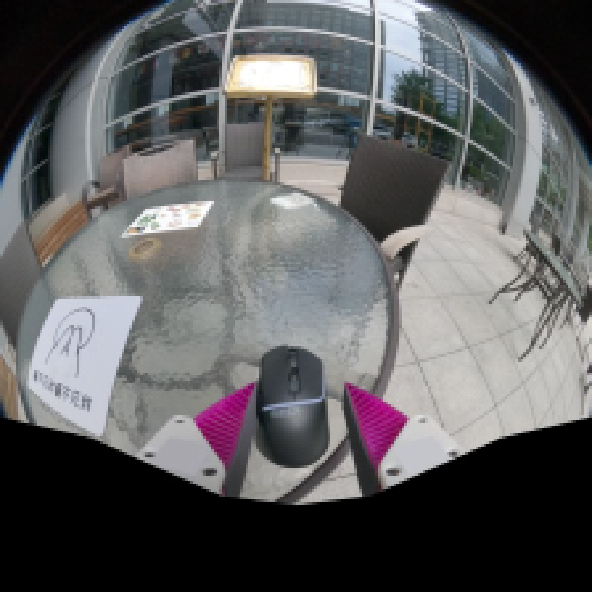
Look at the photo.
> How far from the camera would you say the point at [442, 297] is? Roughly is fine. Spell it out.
One hundred fifty-one centimetres
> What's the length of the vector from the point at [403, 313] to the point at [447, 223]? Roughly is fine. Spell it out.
Two hundred thirty-one centimetres
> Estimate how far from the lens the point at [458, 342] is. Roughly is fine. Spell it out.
One hundred twenty-one centimetres
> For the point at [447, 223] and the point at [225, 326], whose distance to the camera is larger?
The point at [447, 223]
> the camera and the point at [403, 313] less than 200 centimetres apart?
Yes
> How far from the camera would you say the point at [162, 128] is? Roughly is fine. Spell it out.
Two hundred five centimetres
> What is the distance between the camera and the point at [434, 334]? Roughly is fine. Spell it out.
One hundred twenty-five centimetres
